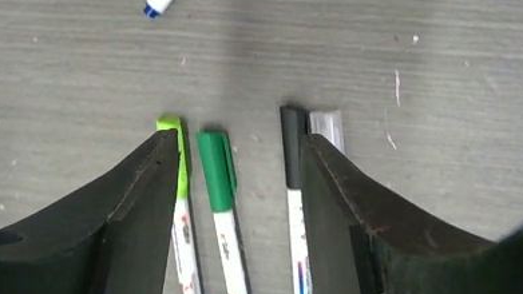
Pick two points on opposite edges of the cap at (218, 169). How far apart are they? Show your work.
Real size ≈ 4.0 cm
Endpoints: (211, 132), (226, 211)
Size in pixels = √((226 - 211)² + (211 - 132)²) = 80 px
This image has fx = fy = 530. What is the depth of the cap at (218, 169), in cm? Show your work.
Distance from the camera = focal length × real size / size in pixels = 530 × 4.0 / 80 = 26.5 cm
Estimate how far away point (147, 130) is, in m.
0.272
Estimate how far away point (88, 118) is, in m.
0.275
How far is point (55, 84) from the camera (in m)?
0.275
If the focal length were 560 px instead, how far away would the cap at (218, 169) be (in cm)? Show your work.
Distance from the camera = focal length × real size / size in pixels = 560 × 4.0 / 80 = 28.0 cm
